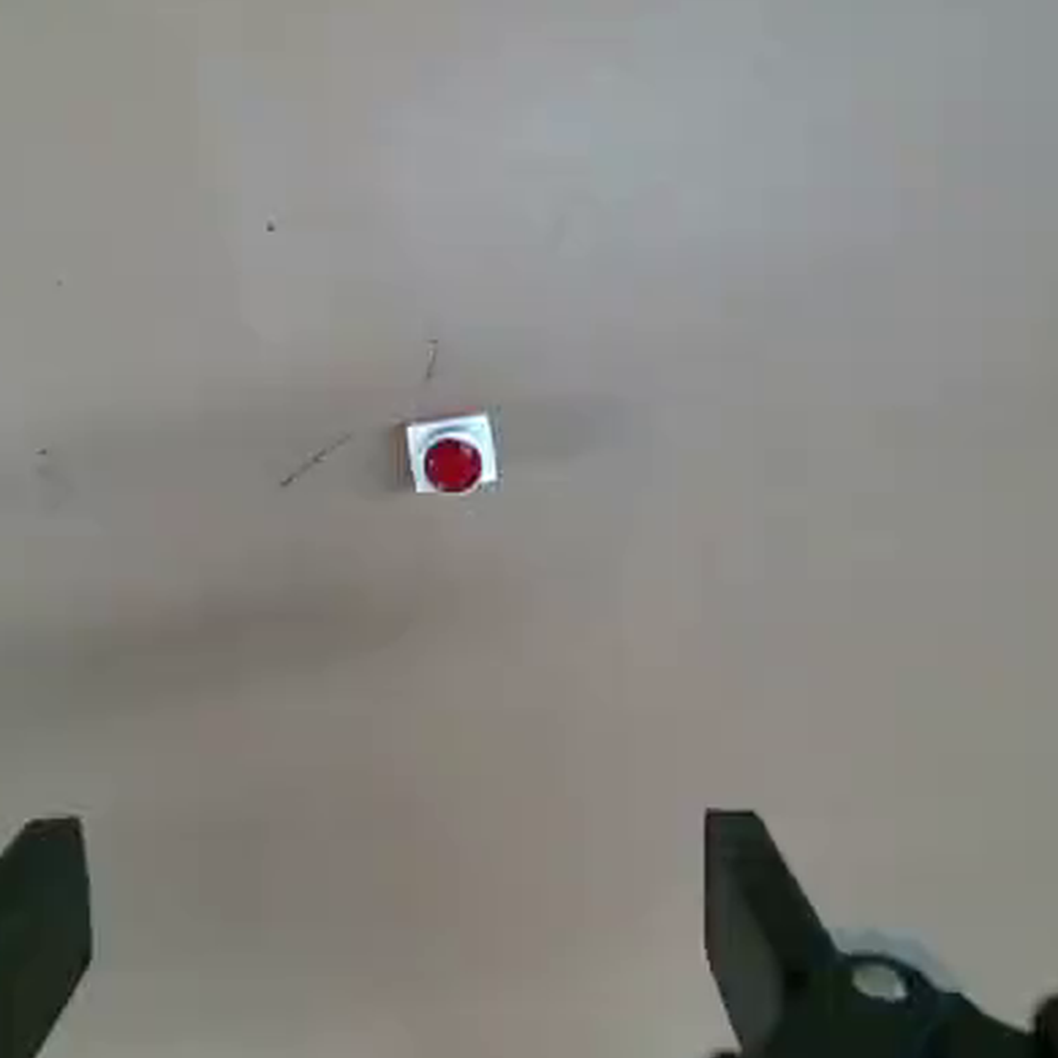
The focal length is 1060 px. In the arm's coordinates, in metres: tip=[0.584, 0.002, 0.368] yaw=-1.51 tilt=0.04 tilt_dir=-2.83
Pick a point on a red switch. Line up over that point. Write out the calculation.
Red switch: at (452, 461)
Spot straight below the gripper: (438, 482)
Gap right in the image ≈ 0.005 m
Gap up in the image ≈ 0.008 m
Image right, in the arm's axes = (cos(yaw), sin(yaw)) = (cos(-1.51), sin(-1.51)) = (0.061, -0.998)
Image up, in the arm's axes = (-sin(yaw), cos(yaw)) = (0.998, 0.061)
Move = gap right × image right + gap up × image up = 0.005 × (0.061, -0.998) + 0.008 × (0.998, 0.061) = (0.008, -0.005) m
Target = tip + move = (0.584, 0.002) + (0.008, -0.005) = (0.592, -0.003) m
Length of the move = √(0.008² + (-0.005)²) = 0.009 m
Lined up already (within 0.02 m)? 0.009 < 0.02, so yes
